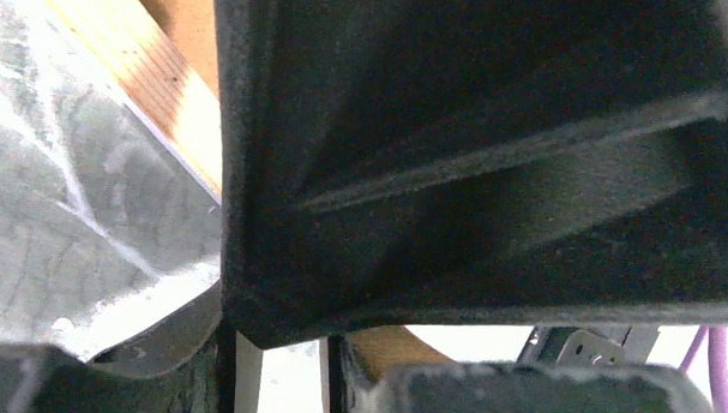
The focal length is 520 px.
depth of the spot at pixel [216, 154]
Report lengths in centimeters.
12.2
depth of the spot at pixel [50, 190]
Report lengths in centimeters.
12.0
depth of the spot at pixel [144, 156]
Report lengths in centimeters.
13.2
depth of the spot at pixel [361, 114]
Report lengths in centimeters.
5.7
depth of the spot at pixel [546, 60]
Report lengths in centimeters.
4.9
